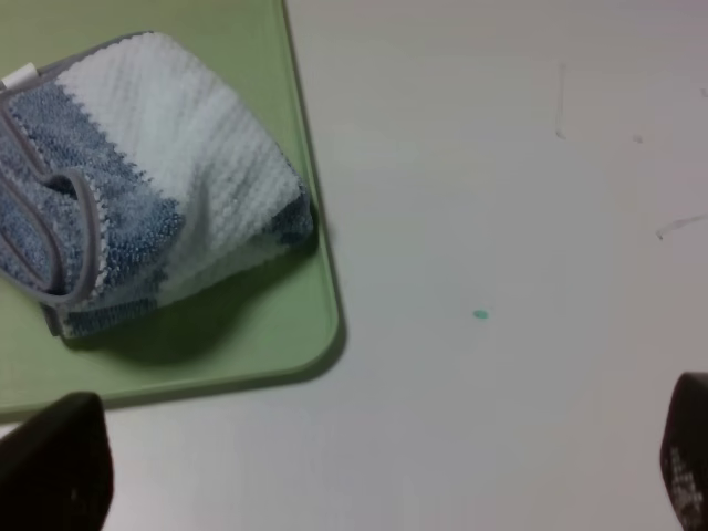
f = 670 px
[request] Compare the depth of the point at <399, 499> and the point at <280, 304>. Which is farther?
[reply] the point at <280, 304>
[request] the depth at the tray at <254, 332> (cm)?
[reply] 39.8 centimetres
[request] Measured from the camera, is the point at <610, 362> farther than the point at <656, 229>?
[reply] no
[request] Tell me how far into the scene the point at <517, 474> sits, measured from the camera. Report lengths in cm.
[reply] 36.6 centimetres
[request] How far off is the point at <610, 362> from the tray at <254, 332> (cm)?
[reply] 21.5 centimetres
